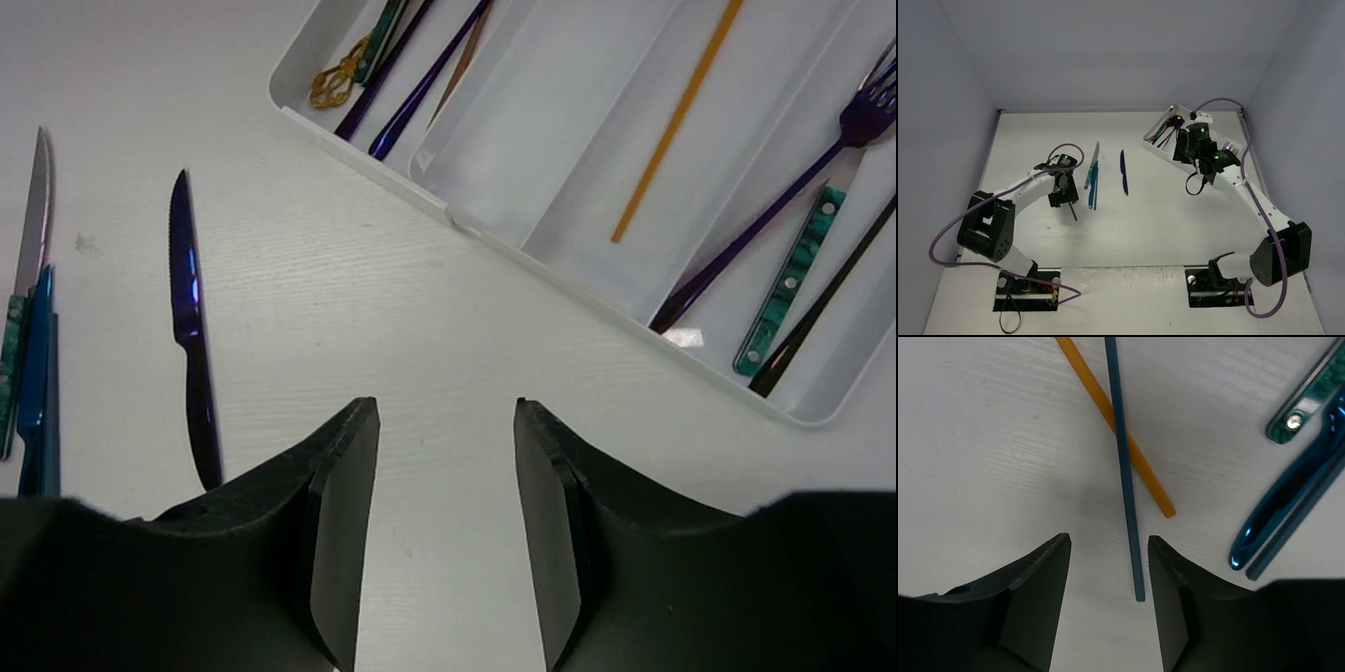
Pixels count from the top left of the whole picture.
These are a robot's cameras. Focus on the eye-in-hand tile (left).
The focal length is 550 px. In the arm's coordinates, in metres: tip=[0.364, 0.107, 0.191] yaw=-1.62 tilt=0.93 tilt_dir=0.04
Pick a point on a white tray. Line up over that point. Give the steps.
White tray: at (588, 126)
Spot straight below the gripper: (487, 390)
Gap right in the picture ≈ 0.064 m
Gap up in the picture ≈ 0.158 m
Picture right, in the arm's axes = (cos(yaw), sin(yaw)) = (cos(-1.62), sin(-1.62)) = (-0.049, -0.999)
Picture up, in the arm's axes = (-sin(yaw), cos(yaw)) = (0.999, -0.049)
Move = gap right × picture right + gap up × picture up = 0.064 × (-0.049, -0.999) + 0.158 × (0.999, -0.049) = (0.155, -0.072) m
Target = tip + move = (0.364, 0.107) + (0.155, -0.072) = (0.519, 0.035) m
Distance to move = √(0.155² + (-0.072)²) = 0.171 m
Lined up to begin with (within 0.02 m)? 0.171 ≥ 0.02, so no
